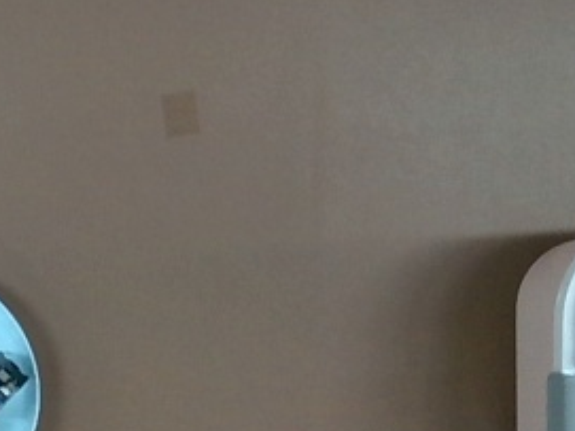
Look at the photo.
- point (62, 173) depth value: 57.3 cm
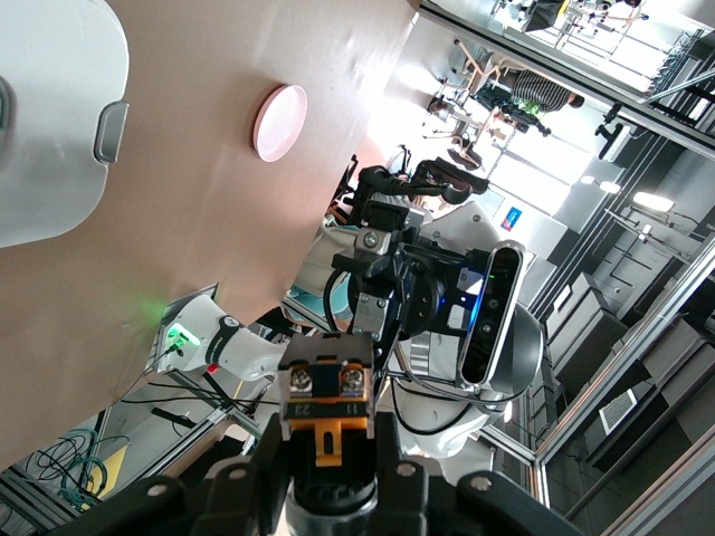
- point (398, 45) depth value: 141.0 cm
